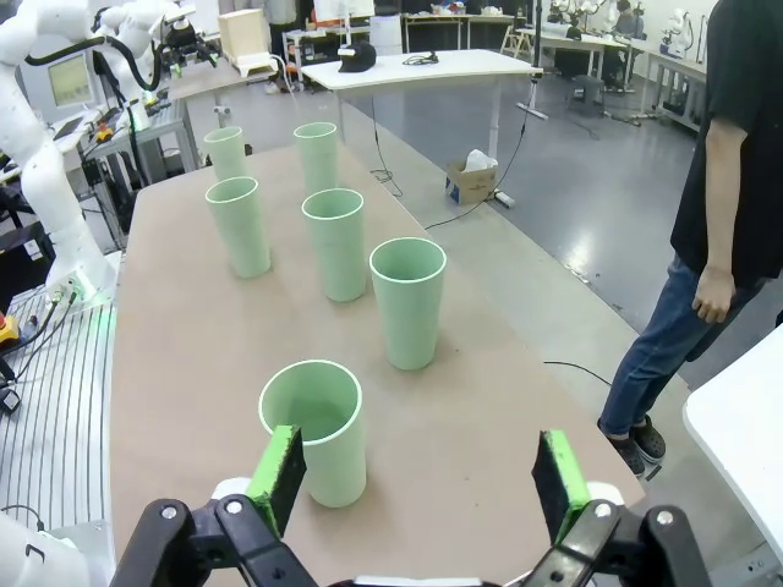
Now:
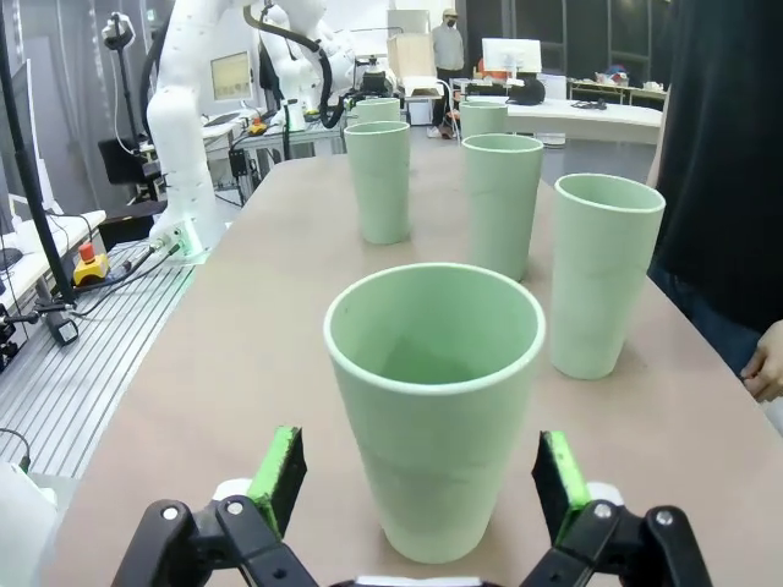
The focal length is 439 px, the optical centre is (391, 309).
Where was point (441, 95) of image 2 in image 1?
[275, 71]
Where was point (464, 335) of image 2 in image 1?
[326, 390]
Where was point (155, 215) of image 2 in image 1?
[27, 244]
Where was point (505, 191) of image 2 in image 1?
[339, 242]
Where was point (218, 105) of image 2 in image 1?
[60, 111]
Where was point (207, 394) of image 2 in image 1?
[170, 436]
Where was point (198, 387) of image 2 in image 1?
[161, 433]
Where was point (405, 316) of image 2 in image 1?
[293, 388]
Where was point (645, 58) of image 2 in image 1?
out of view
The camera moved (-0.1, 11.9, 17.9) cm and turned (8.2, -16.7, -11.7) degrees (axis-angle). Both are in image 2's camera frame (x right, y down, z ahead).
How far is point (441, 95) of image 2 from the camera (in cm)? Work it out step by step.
In image 1: (275, 71)
Lens distortion: too large to triangulate
Depth by eye ~ 218.5 cm
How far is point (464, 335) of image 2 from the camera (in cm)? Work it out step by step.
In image 1: (326, 390)
Lens distortion: small
With the camera's turn undone = (326, 390) rotated by (-8.2, 16.7, 11.7) degrees = (432, 454)
Shift in y = 454 - 335 = 119 px
Pixels from centre = 454 - 309 = 145 px
Depth = (focal length * move down - pixels from centre * move ahead) / shift = (439 * 11.9 - 145 * 17.9) / 119 = (5224.1 - 2595.5) / 119 = 2628.6 / 119 = 22.1 cm
